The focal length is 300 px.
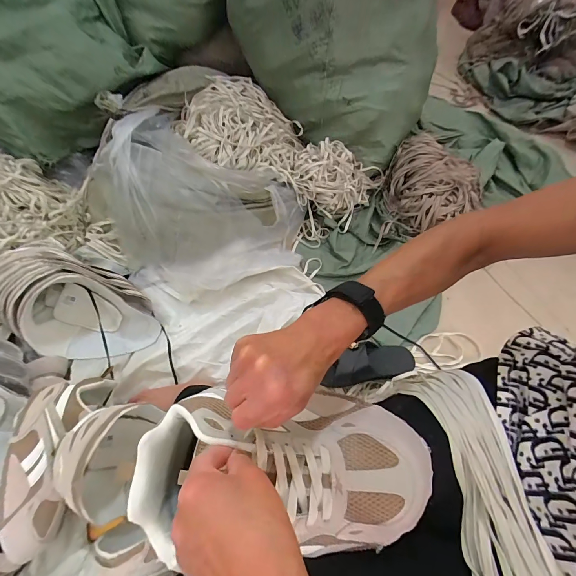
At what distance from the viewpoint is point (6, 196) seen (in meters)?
0.742

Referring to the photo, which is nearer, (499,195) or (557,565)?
(557,565)

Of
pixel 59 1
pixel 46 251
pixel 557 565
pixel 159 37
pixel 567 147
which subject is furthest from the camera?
pixel 567 147

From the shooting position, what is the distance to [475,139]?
1.038 m

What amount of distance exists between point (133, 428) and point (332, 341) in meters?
0.457

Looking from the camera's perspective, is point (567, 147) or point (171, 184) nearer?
point (171, 184)

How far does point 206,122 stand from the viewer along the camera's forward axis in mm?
791

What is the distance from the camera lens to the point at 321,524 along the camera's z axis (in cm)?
26.0

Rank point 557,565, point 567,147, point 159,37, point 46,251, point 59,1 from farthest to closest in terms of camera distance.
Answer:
point 567,147 → point 159,37 → point 59,1 → point 46,251 → point 557,565

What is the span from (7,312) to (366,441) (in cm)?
72.4

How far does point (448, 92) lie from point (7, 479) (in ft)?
5.726

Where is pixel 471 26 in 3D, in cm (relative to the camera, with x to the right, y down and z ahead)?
(86.2, -123.2, 143.6)

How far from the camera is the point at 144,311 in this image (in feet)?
2.433

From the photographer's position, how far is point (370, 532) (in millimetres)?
266

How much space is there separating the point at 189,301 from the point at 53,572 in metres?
0.524

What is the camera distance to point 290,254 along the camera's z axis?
0.834m

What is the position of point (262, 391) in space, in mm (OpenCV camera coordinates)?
(-19, 75, 222)

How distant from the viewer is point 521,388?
0.313 m

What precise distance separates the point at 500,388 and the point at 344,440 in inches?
6.81

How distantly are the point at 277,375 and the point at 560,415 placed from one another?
0.258m

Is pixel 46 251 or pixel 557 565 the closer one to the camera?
pixel 557 565

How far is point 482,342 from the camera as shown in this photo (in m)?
0.735

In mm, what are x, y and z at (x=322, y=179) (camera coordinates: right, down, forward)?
(93, -294, 822)
